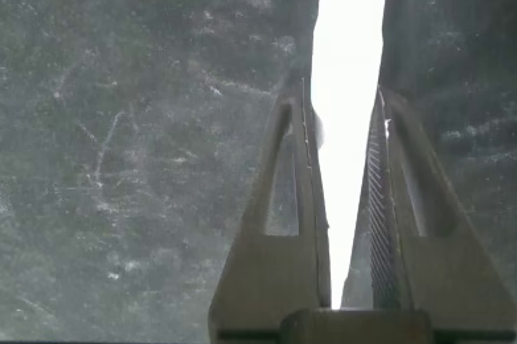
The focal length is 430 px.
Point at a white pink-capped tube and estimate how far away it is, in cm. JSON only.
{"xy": [352, 49], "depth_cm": 10.3}
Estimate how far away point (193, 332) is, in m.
0.189
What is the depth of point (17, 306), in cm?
17.8
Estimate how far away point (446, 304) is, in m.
0.074
